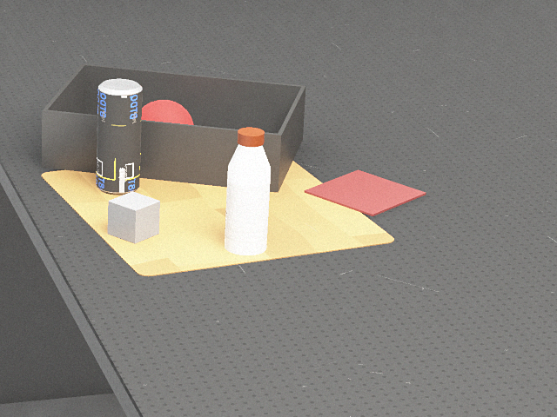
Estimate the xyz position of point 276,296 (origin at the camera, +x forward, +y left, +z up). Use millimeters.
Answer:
(2310, 2, -97)

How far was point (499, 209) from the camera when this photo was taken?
2.588 metres

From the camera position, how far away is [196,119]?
2793mm

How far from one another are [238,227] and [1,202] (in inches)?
51.31

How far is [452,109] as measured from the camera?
293.8 centimetres

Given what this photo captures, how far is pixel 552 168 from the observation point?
2733 mm

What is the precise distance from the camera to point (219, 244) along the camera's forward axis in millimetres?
2436

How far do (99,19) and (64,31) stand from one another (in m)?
0.086

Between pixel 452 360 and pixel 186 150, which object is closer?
pixel 452 360

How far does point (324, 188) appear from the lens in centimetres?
261.3

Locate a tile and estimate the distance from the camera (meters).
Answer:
(365, 193), 2.606 meters

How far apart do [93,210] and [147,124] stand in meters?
0.146

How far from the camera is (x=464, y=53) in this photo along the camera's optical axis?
318.5 cm

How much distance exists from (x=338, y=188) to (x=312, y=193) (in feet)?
0.130

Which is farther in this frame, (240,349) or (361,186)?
(361,186)

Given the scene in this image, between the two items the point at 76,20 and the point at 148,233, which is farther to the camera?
the point at 76,20

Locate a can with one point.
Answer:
(118, 136)

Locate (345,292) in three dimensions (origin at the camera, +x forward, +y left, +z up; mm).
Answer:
(2330, -74, -93)

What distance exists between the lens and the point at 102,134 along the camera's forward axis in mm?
2540
